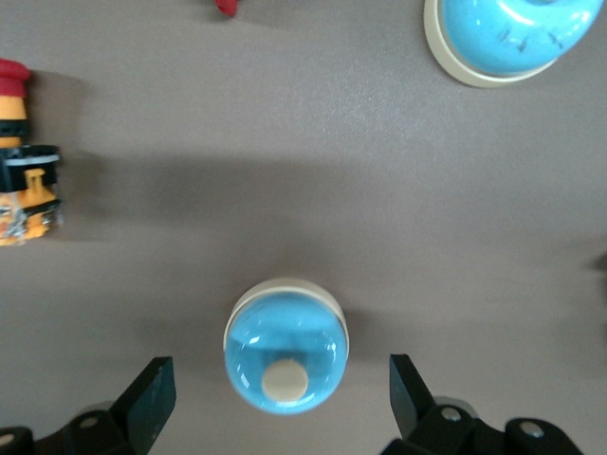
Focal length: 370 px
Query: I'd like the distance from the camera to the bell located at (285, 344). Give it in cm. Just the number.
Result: 16.2
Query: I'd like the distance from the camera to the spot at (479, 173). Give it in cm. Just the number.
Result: 17.7
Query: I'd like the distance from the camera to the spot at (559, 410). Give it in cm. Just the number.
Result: 20.5
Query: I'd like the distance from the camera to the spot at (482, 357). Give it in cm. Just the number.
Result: 19.8
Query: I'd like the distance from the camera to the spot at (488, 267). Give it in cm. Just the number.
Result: 18.7
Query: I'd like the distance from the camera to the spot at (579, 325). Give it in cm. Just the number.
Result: 19.4
